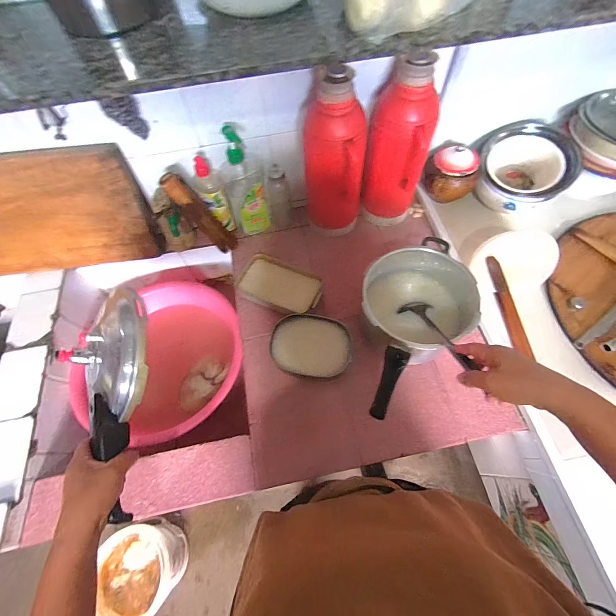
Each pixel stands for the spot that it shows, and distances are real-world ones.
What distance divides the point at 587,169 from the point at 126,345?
102.9cm

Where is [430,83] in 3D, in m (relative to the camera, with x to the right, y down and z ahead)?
(0.225, -0.413, 0.552)

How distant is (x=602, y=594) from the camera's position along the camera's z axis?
48.0cm

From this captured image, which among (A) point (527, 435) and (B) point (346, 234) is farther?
(B) point (346, 234)

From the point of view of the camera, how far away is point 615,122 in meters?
0.721

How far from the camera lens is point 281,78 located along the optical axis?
0.592m

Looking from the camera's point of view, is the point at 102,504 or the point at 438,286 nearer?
the point at 102,504

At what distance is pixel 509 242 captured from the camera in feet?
2.225

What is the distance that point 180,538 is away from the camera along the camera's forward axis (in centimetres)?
106.2

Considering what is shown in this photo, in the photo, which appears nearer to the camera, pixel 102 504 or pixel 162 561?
pixel 102 504

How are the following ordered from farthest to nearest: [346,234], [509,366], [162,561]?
[162,561] > [346,234] > [509,366]

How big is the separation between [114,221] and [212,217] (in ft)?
0.706

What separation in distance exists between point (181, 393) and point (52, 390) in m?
0.263

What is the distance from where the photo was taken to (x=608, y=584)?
46.1cm

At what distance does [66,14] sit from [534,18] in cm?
63.5

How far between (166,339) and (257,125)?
54.8 centimetres

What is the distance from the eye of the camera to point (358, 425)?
1.951 feet

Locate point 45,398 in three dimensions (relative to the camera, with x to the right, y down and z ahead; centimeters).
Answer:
(-55.8, 19.3, 63.8)

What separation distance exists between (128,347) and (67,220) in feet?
1.488

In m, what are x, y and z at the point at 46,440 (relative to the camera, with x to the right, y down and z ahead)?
(-0.541, 0.273, 0.622)

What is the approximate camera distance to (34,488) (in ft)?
1.907

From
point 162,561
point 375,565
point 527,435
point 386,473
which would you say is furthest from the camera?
point 386,473

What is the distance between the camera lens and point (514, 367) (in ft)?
1.180
